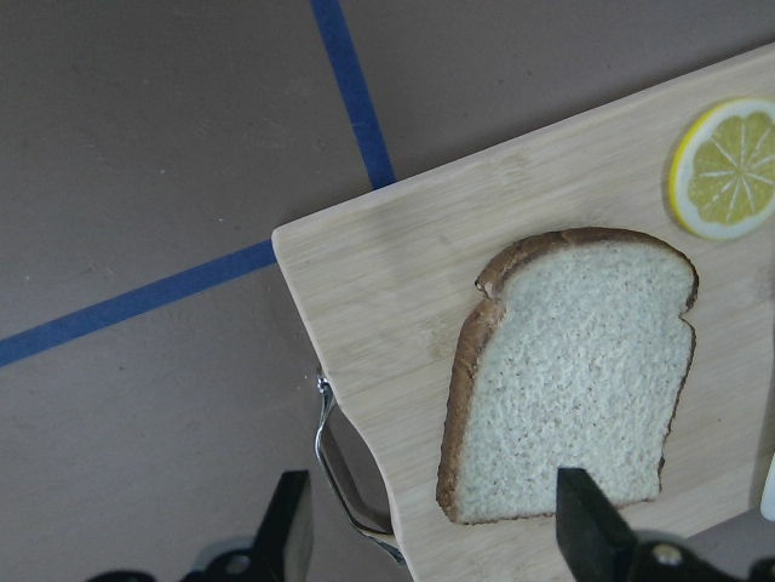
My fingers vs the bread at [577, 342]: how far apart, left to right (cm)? 6.5 centimetres to the right
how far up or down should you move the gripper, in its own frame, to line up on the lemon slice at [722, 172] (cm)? 9.7 centimetres up
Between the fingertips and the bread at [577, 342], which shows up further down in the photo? The fingertips
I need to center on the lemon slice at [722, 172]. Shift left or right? Right
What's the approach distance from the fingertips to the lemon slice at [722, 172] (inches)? ~3.1 inches
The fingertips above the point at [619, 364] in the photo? No
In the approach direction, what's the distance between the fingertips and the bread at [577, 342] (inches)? ~2.9 inches
